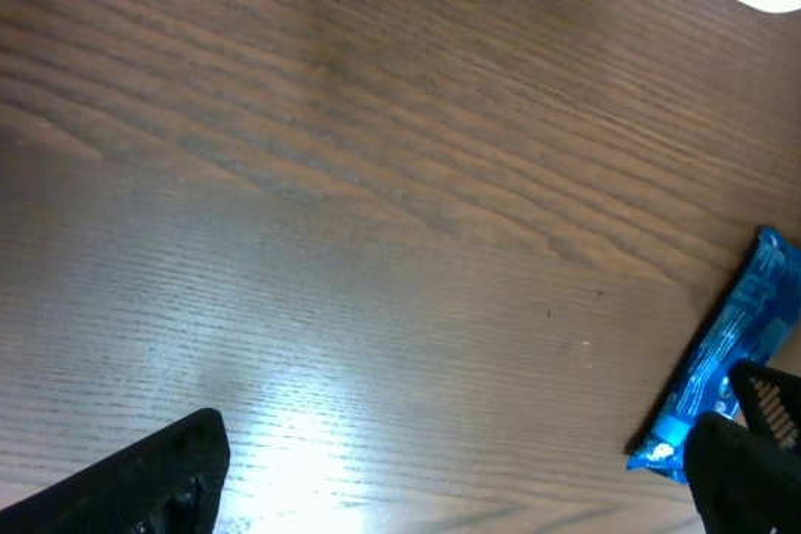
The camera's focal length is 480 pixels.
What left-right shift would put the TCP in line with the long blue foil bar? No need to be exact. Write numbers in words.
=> right: twenty-four centimetres
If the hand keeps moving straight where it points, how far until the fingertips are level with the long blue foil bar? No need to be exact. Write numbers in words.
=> twenty-three centimetres
